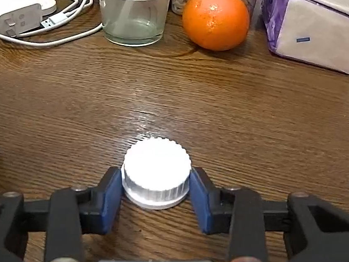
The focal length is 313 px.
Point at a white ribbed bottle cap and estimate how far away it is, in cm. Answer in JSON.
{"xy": [157, 170], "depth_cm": 14.9}
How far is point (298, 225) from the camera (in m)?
0.08
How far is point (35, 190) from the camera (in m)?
0.16
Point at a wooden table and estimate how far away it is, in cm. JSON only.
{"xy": [242, 104], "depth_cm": 24.1}
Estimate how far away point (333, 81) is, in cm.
28.2
